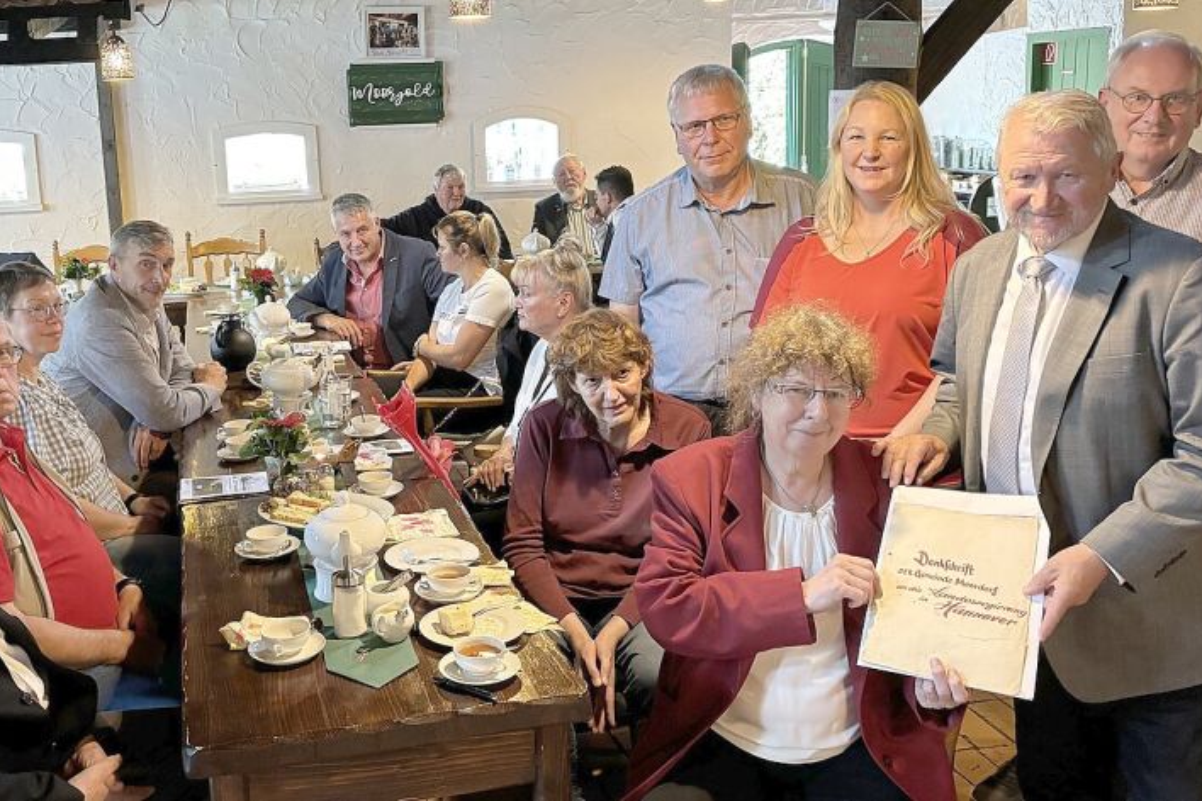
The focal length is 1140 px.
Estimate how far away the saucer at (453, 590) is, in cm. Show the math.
Edge pixels: (413, 590), (485, 587)
Real span across the view ≈ 14.2 cm
Span in pixels = sqrt((485 - 413)^2 + (590 - 587)^2) = 72 px
Depth = focal length * real span / span in pixels = 1140 * 14.2 / 72 = 224.8 cm
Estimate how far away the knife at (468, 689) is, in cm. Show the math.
Edge pixels: (433, 678), (497, 700)
Real span across the view ≈ 11.3 cm
Span in pixels = sqrt((497 - 433)^2 + (700 - 678)^2) = 68 px
Depth = focal length * real span / span in pixels = 1140 * 11.3 / 68 = 189.4 cm
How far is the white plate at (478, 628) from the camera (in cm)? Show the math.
Edge pixels: (417, 627), (521, 628)
Real span across the view ≈ 19.4 cm
Span in pixels = sqrt((521 - 417)^2 + (628 - 627)^2) = 104 px
Depth = focal length * real span / span in pixels = 1140 * 19.4 / 104 = 212.7 cm
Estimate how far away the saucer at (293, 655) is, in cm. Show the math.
Edge pixels: (247, 658), (326, 641)
Real span across the view ≈ 14.4 cm
Span in pixels = sqrt((326 - 247)^2 + (658 - 641)^2) = 81 px
Depth = focal length * real span / span in pixels = 1140 * 14.4 / 81 = 202.7 cm
